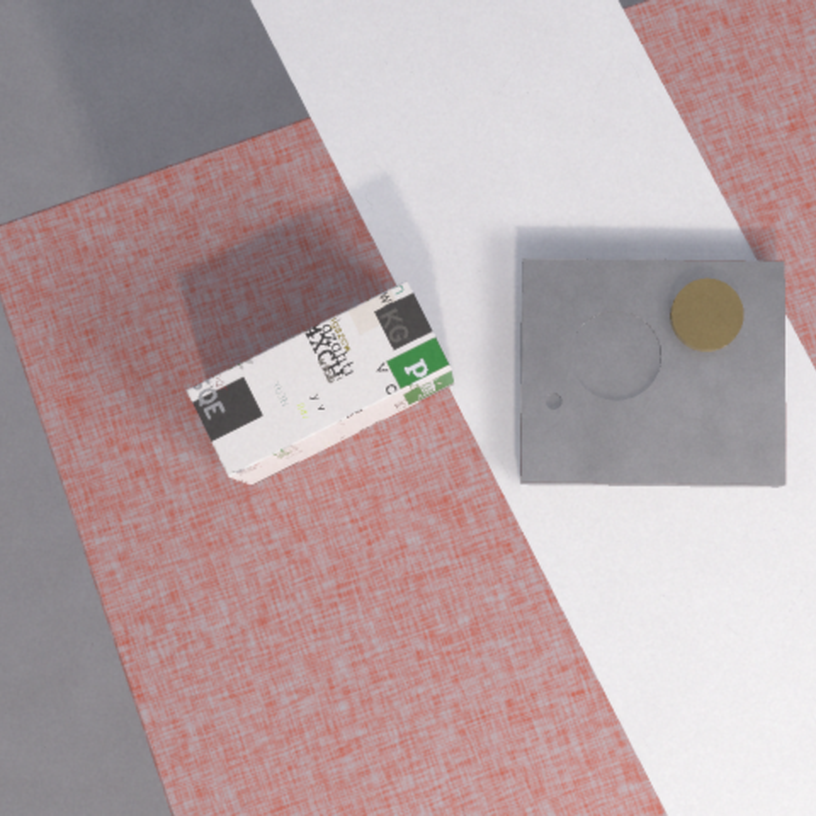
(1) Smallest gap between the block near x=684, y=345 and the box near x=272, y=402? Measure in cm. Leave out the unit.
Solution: 4.1
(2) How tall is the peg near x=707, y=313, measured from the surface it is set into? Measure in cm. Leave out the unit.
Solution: 1.0
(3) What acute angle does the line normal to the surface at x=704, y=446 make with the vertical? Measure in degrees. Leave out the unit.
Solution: 0
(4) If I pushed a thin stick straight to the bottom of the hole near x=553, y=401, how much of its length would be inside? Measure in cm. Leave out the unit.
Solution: 0.5
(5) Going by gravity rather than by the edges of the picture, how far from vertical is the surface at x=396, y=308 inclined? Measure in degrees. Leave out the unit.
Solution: 90
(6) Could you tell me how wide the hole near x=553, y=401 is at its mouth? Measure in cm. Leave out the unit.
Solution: 1.0
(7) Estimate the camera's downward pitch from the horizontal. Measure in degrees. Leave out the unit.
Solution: 83
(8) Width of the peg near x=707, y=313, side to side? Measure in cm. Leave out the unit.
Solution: 4.3
